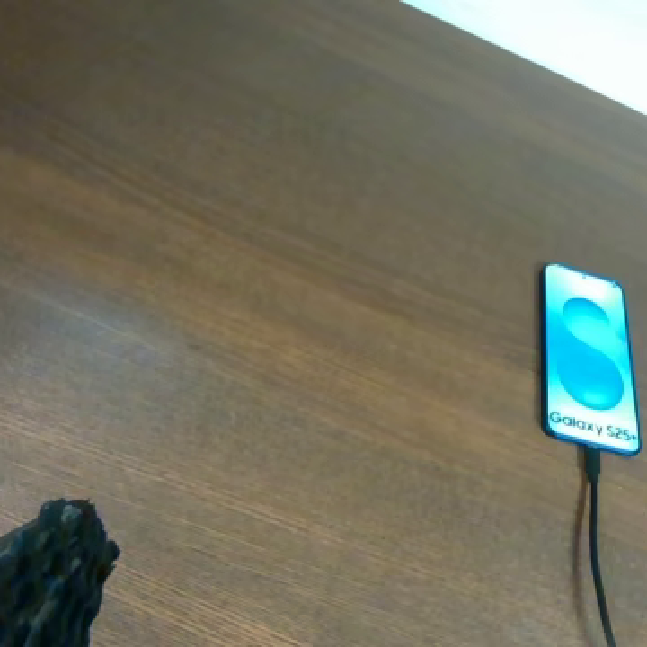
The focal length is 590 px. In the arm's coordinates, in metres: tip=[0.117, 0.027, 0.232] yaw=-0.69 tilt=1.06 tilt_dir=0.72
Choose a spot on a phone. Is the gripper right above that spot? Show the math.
Phone: pixel (590, 410)
Going straight down, the gripper lands at: (242, 643)
Error right in the picture ≈ 0.225 m
Error up in the picture ≈ 0.157 m
Picture right, in the arm's axes = (cos(yaw), sin(yaw)) = (cos(-0.69), sin(-0.69)) = (0.771, -0.637)
Picture up, in the arm's axes = (-sin(yaw), cos(yaw)) = (0.637, 0.771)
Move = error right * picture right + error up * picture up = 0.225 * (0.771, -0.637) + 0.157 * (0.637, 0.771) = (0.273, -0.022) m
Goal = tip + move = (0.117, 0.027) + (0.273, -0.022) = (0.390, 0.005) m
Distance to move = sqrt(0.273^2 + (-0.022)^2) = 0.274 m
Lined up (within 0.02 m)? 0.274 >= 0.02, so no
